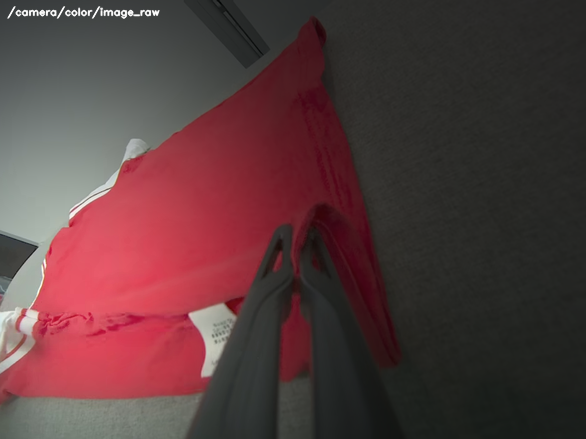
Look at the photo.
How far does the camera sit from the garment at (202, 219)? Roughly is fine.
The camera is 0.21 m from the garment at (202, 219).
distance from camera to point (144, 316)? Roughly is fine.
Its depth is about 0.19 m.
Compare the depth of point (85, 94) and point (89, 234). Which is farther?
Point (85, 94), I'd say.
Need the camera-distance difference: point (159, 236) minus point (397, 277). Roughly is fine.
0.11 m, approximately.
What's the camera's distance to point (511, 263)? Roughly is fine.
It's roughly 0.10 m from the lens.
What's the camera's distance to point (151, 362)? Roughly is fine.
Maybe 0.18 m.
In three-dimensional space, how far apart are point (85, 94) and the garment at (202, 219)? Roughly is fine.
Roughly 0.60 m.
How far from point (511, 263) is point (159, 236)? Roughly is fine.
0.22 m or so.
